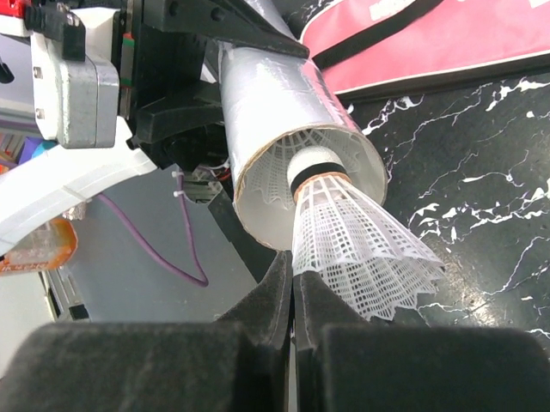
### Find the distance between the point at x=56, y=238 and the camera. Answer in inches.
28.1 inches

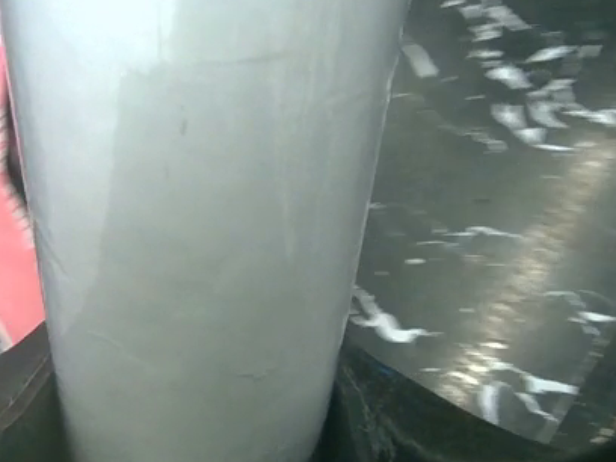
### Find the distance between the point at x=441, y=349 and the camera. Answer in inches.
11.5 inches

